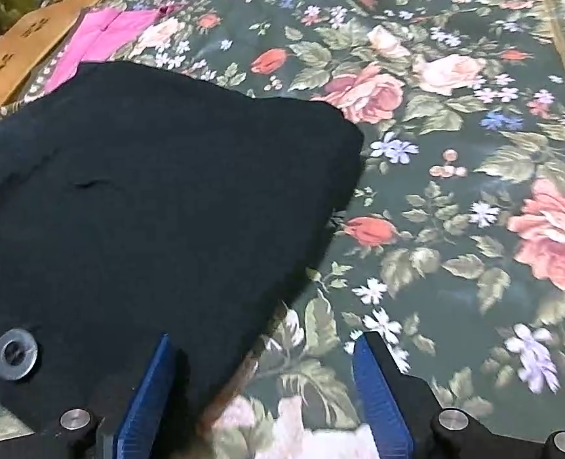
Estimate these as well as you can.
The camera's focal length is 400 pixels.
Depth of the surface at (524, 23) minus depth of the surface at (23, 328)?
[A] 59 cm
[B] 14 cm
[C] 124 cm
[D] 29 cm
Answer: B
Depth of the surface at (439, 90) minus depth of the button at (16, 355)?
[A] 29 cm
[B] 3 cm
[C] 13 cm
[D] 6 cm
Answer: C
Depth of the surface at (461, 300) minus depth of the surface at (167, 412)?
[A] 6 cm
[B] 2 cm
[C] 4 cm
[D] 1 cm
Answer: C
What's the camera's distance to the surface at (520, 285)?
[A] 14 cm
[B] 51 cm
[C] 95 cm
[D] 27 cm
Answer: A
